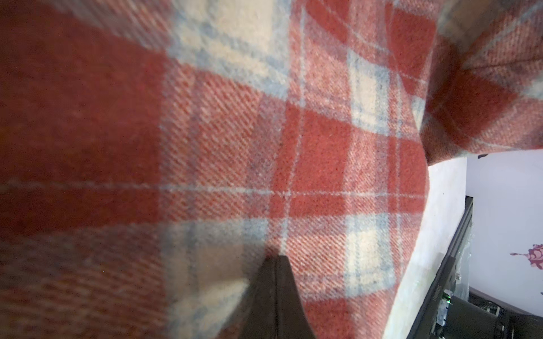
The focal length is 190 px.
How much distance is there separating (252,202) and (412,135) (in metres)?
0.142

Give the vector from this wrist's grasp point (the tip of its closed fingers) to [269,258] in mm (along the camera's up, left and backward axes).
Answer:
(9, 1, 6)

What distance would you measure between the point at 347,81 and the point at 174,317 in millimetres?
125

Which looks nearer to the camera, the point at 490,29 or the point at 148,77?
the point at 148,77

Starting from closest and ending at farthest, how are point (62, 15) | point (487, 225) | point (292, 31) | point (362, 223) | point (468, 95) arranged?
point (62, 15)
point (292, 31)
point (362, 223)
point (468, 95)
point (487, 225)

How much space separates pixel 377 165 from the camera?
12.7 cm

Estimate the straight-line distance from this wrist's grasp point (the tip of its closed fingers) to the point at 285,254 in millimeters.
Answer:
10

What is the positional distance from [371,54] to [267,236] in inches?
4.54

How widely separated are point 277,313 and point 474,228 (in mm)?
704

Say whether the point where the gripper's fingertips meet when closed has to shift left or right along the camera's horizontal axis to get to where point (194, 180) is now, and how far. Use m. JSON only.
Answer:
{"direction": "left", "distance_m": 0.027}

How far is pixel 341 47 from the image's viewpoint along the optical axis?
98mm

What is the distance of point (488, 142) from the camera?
0.152 meters

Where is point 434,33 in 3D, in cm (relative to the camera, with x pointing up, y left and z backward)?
(8.6, -11.5, -13.5)

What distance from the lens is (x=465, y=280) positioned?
484mm

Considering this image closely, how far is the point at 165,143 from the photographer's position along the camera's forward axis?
0.058m

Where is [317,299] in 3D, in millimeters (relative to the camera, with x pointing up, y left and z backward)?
(-72, -24, -105)

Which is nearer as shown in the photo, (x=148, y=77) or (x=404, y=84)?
(x=148, y=77)

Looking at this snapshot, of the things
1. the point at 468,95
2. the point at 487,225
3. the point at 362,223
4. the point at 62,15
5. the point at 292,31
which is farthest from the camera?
the point at 487,225

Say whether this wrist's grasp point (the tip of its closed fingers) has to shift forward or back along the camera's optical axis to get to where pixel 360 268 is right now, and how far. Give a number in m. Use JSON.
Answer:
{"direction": "forward", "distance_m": 0.027}

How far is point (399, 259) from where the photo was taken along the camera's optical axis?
0.140m

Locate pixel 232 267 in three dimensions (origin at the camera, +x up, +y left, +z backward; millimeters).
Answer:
(-40, 17, -77)

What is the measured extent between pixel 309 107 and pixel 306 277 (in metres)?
0.083

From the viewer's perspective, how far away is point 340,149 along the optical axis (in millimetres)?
106

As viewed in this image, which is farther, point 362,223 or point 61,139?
point 362,223

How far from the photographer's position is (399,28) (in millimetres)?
124

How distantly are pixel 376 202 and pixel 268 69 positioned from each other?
10.8 centimetres

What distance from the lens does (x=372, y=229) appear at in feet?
0.413
